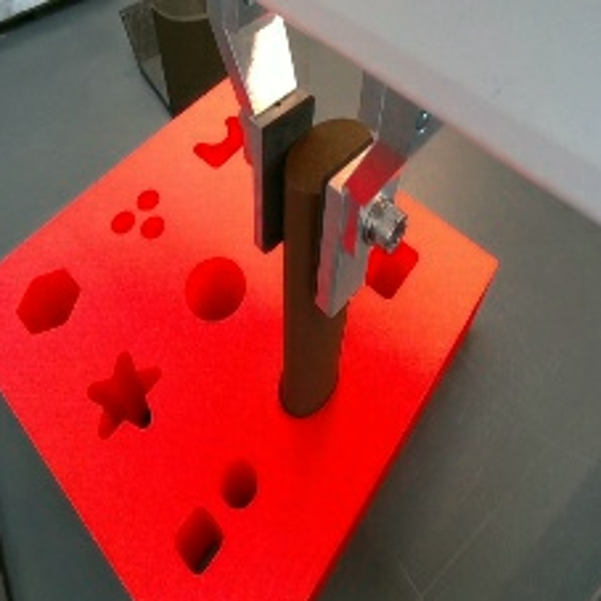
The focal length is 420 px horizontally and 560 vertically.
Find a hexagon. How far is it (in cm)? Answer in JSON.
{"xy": [48, 297], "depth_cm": 25.1}
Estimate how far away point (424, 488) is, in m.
0.238
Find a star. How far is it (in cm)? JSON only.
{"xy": [123, 393], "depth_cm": 22.5}
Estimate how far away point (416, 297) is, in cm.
23.3
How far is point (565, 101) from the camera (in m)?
0.059
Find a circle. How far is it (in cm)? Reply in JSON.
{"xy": [218, 287], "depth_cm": 26.1}
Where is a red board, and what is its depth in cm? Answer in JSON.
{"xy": [107, 279], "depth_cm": 24.2}
